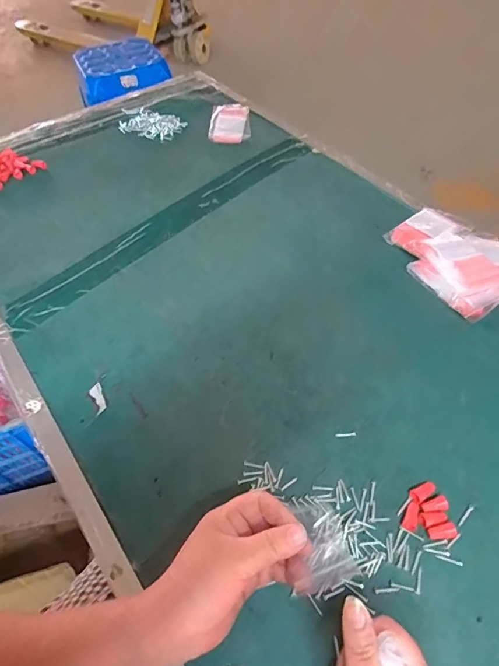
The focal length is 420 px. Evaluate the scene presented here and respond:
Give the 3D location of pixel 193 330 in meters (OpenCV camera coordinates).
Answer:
(-0.067, -0.002, 0.508)

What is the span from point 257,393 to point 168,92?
761 millimetres

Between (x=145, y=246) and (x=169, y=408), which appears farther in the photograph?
(x=145, y=246)

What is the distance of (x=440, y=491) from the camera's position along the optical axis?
15.04 inches

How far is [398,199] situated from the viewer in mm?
655

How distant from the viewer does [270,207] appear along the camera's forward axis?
0.649 meters

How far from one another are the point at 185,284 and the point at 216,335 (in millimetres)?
95

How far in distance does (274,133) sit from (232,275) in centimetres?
38.3

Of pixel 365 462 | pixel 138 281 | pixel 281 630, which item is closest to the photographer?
pixel 281 630

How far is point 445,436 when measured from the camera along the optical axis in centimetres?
41.3

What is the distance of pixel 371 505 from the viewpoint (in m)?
0.375

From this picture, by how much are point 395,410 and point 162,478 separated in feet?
0.795

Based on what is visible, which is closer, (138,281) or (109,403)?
(109,403)

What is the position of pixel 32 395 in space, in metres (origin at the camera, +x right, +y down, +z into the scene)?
(-0.236, 0.068, 0.458)

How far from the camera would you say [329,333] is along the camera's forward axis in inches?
19.49

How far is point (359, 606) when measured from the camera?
263 millimetres

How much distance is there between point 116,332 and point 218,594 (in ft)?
1.066

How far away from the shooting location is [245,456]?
409 mm

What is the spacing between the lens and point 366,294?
0.530 meters

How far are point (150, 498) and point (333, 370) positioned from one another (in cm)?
22.8

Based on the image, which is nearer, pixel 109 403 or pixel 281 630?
pixel 281 630

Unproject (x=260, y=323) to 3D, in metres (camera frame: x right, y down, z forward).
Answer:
(0.013, -0.012, 0.508)

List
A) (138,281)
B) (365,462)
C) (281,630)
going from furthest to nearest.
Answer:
(138,281)
(365,462)
(281,630)
